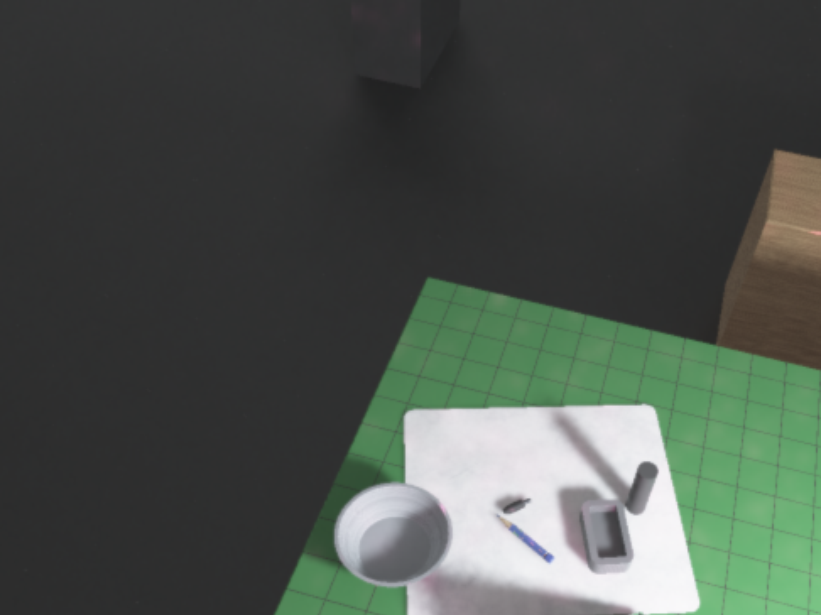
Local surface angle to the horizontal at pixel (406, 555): 0°
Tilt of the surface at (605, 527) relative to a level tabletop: 0°
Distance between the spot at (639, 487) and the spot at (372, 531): 12 inches
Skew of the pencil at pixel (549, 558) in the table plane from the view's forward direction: 44°
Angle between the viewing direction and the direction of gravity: 44°
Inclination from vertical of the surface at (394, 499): 31°
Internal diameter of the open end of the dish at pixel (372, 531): 5 inches
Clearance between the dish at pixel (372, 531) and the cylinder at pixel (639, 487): 8 inches
